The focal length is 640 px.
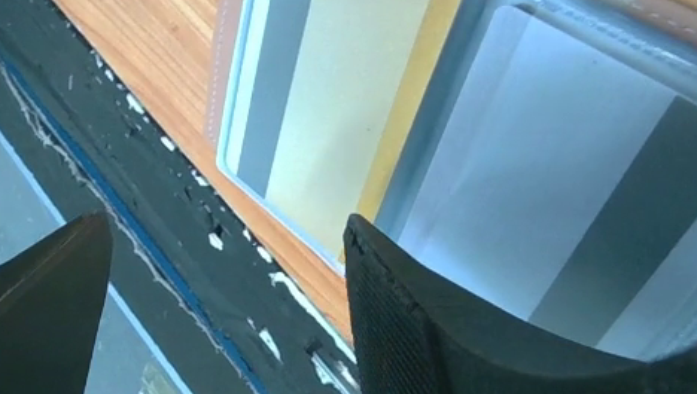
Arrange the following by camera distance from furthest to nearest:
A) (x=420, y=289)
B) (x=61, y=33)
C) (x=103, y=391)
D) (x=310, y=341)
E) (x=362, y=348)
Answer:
(x=103, y=391)
(x=61, y=33)
(x=310, y=341)
(x=362, y=348)
(x=420, y=289)

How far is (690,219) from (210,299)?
0.194 metres

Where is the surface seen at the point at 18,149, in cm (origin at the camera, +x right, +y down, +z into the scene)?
(-18.7, -2.6, 33.9)

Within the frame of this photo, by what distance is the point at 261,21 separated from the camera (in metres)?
0.167

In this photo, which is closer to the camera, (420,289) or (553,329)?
(420,289)

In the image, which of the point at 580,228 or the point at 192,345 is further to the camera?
the point at 192,345

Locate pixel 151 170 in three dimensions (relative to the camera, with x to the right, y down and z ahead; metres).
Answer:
(-0.083, -0.011, 0.261)

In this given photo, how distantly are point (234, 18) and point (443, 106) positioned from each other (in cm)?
7.9

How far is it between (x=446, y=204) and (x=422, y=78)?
0.099 ft

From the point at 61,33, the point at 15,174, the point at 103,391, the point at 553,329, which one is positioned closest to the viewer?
the point at 553,329

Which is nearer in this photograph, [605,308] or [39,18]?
[605,308]

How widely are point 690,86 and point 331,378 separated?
0.160 meters

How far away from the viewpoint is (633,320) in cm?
12.9

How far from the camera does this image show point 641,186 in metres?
0.121

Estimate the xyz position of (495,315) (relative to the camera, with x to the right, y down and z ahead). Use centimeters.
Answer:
(1.9, 1.6, 9.3)

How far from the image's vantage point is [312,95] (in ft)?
0.540

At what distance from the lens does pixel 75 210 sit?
1.040ft

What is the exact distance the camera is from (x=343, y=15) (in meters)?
0.148

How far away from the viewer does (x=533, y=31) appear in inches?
4.93

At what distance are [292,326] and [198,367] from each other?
81 millimetres

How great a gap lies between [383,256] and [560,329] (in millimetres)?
48

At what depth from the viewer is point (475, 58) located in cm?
13.5

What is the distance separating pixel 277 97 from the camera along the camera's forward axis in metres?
0.173
